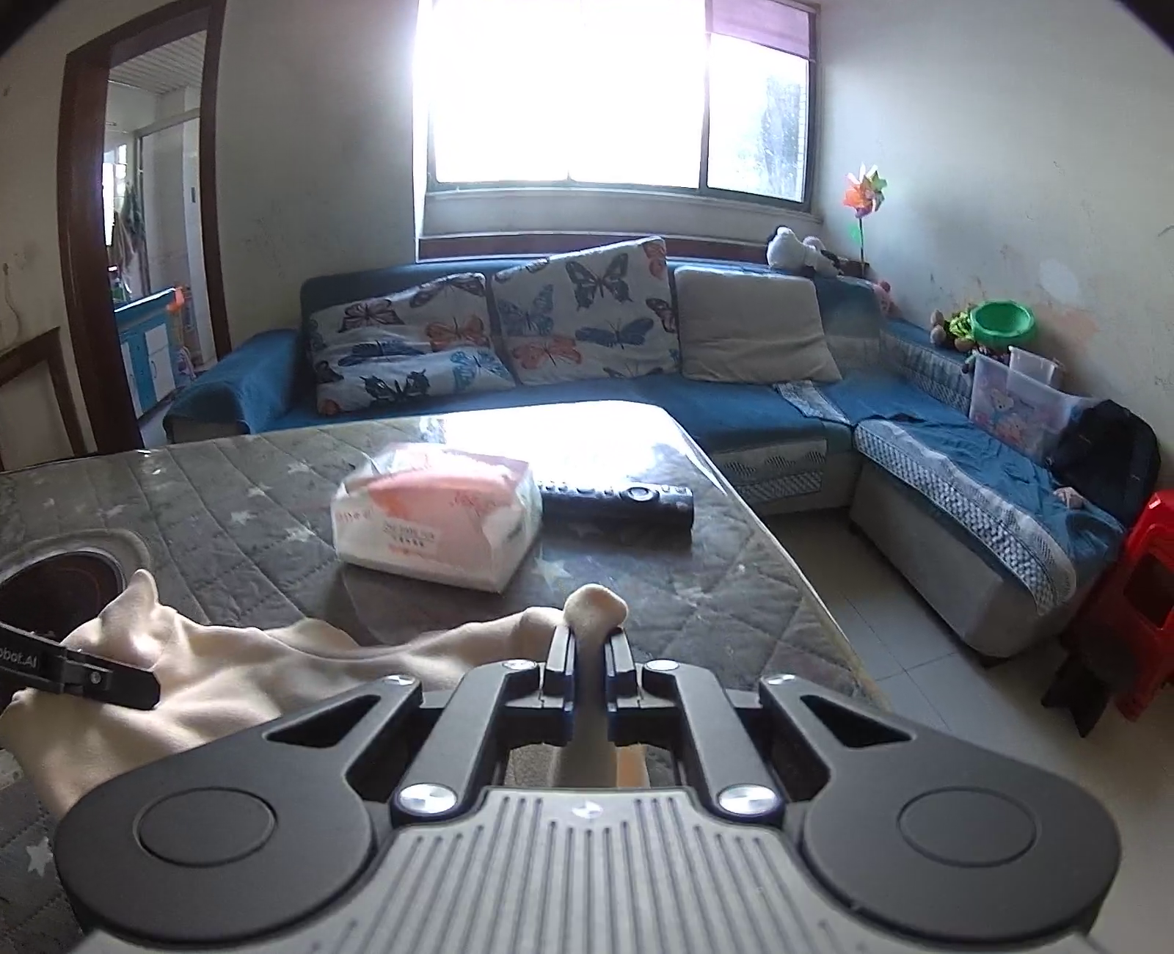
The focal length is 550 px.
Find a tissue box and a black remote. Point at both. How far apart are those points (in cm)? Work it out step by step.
Tissue box: at (425, 511), depth ≈ 31.6 cm
Black remote: at (662, 505), depth ≈ 38.8 cm
Gap across the image ≈ 15.0 cm
Depth gap = 38.8 - 31.6 = 7.2 cm
Distance = √(gap across the image² + depth gap²) = √(15.0² + 7.2²) = 16.6 cm
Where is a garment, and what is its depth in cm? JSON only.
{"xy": [226, 680], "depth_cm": 19.7}
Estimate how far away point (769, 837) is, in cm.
4.8
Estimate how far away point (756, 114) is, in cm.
230.6
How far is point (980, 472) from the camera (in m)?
1.198
